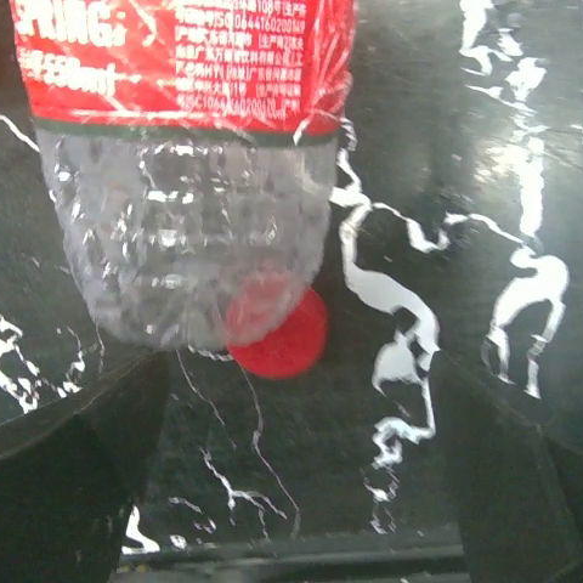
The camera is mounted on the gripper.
To make space for a caption beside the red cap near (277,357), away from the bottle near (188,90), should the image be padded on the left or right edge? right
Poking the red cap near (277,357) so it drifts toward the bottle near (188,90): left or right side, as the camera sees it? right
